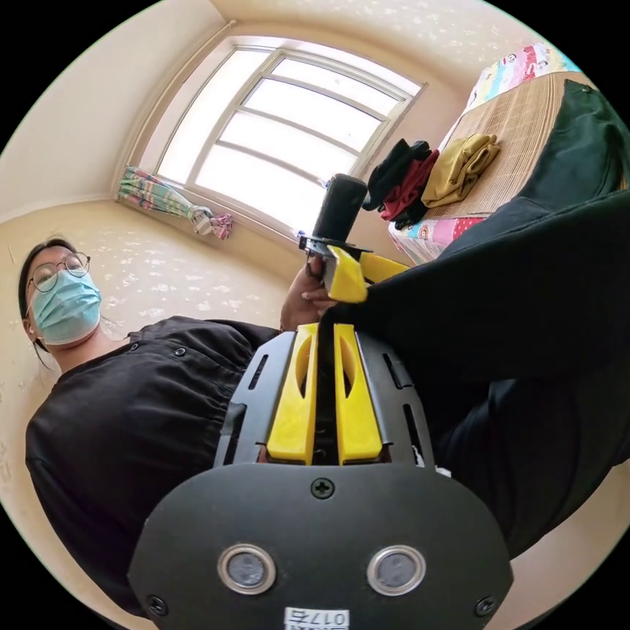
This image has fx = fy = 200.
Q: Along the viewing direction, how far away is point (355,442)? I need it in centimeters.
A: 5.8 cm.
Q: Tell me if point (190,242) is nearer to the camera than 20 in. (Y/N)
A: N.
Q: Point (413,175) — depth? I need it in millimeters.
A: 609 mm.
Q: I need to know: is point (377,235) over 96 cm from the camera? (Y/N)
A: Y.
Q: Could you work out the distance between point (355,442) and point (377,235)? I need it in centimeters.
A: 156.3 cm.
